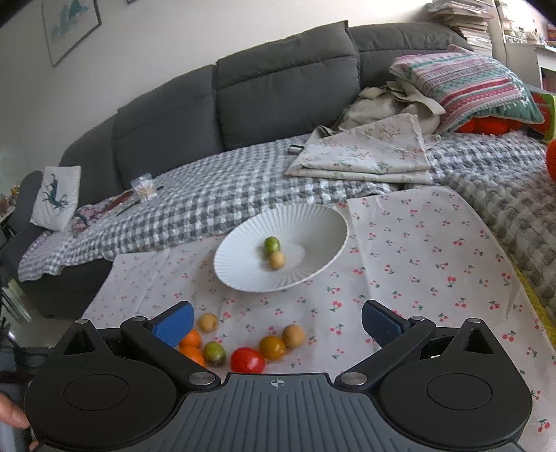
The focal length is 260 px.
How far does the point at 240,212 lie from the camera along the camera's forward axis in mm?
539

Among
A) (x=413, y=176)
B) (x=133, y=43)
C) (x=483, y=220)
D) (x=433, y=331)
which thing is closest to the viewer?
(x=433, y=331)

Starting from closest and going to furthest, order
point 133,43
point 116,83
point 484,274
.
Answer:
point 484,274 < point 133,43 < point 116,83

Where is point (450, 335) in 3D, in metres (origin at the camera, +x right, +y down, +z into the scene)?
(0.061, 0.034, 0.073)

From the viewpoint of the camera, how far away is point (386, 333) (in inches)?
3.85

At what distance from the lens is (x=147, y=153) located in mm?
1036

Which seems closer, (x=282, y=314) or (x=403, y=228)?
(x=282, y=314)

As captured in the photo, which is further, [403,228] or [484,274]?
[403,228]

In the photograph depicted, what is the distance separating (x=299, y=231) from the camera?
454 mm

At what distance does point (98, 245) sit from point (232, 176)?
461 millimetres

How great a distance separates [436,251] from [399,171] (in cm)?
21.3

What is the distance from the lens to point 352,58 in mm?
772

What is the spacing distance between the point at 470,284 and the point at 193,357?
350 mm

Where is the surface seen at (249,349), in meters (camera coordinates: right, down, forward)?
(-0.033, 0.122, 0.270)

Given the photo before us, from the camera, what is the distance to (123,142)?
41.48 inches

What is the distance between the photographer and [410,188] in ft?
1.470

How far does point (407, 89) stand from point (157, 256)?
81.4 cm

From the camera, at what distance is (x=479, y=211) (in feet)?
1.047

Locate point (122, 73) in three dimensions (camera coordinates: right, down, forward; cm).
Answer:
(-89.3, -94.9, 104.8)

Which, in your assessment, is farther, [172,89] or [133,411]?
[172,89]

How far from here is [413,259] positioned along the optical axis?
0.331 meters

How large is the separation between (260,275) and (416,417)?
1.176 feet

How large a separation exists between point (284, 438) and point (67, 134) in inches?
78.59
